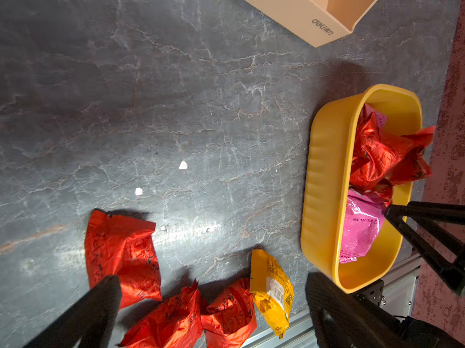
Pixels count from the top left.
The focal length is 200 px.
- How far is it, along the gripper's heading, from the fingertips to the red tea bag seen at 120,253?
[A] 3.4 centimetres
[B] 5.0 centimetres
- B
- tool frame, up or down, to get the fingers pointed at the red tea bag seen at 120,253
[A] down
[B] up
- A
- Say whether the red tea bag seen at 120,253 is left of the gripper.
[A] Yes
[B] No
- A
